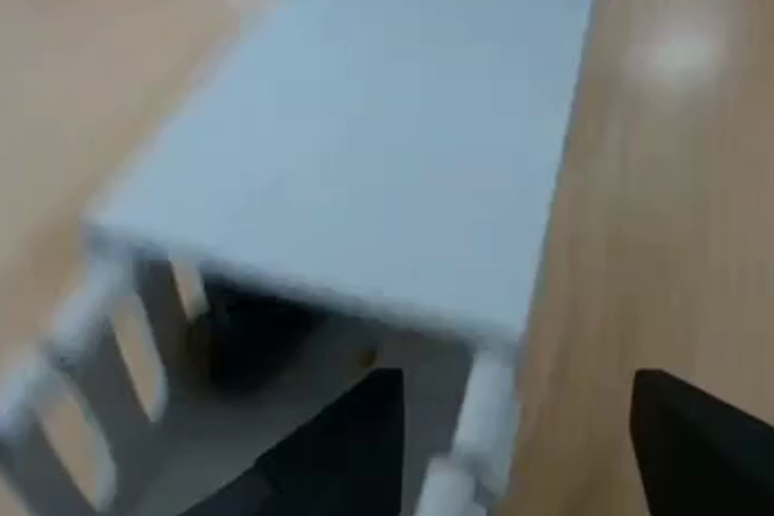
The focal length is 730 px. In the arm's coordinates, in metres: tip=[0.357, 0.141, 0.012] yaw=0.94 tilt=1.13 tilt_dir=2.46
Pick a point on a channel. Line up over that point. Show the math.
Channel: at (378, 135)
Spot straight below the gripper: (511, 459)
Gap right in the picture ~ -0.024 m
Gap up in the picture ~ 0.016 m
Picture right, in the arm's axes = (cos(yaw), sin(yaw)) = (cos(0.94), sin(0.94)) = (0.590, 0.808)
Picture up, in the arm's axes = (-sin(yaw), cos(yaw)) = (-0.808, 0.590)
Move = gap right * picture right + gap up * picture up = -0.024 * (0.590, 0.808) + 0.016 * (-0.808, 0.590) = (-0.027, -0.010) m
New position = tip + move = (0.357, 0.141) + (-0.027, -0.010) = (0.330, 0.131) m
Distance to move = sqrt((-0.027)**2 + (-0.010)**2) = 0.029 m
Already lined up (within 0.02 m)? 0.029 >= 0.02, so no
